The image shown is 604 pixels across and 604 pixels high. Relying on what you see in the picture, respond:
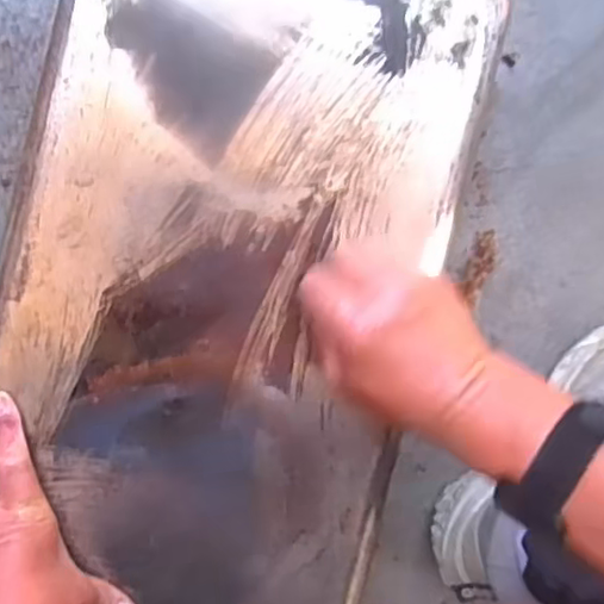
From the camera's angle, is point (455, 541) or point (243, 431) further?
point (455, 541)

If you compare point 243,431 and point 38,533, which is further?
point 243,431

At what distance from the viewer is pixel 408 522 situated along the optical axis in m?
0.691

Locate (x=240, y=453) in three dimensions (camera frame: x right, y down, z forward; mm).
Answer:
(-42, 98, 484)

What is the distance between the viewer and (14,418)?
44.3 cm

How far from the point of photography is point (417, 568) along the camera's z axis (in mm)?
695

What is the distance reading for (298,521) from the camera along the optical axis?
49.6 centimetres

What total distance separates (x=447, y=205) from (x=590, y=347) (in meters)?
0.264

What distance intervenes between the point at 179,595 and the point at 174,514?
2.30 inches

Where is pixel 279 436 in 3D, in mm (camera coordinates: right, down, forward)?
(-17, 87, 488)

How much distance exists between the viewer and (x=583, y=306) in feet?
2.293

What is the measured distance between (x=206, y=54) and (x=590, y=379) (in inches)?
16.45

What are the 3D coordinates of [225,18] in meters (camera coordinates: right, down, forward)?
(-0.048, -0.177, 0.444)

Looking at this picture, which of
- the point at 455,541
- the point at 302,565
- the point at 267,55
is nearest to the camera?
the point at 267,55

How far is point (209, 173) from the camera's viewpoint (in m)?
0.458

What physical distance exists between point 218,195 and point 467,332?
172 millimetres

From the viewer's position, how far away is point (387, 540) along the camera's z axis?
0.689 metres

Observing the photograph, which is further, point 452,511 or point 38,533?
point 452,511

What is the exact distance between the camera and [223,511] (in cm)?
48.7

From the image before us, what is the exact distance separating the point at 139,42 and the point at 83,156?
0.258 ft

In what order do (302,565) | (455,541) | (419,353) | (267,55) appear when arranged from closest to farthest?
(419,353)
(267,55)
(302,565)
(455,541)

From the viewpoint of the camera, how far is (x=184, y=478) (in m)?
0.482

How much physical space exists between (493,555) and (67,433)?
0.353m
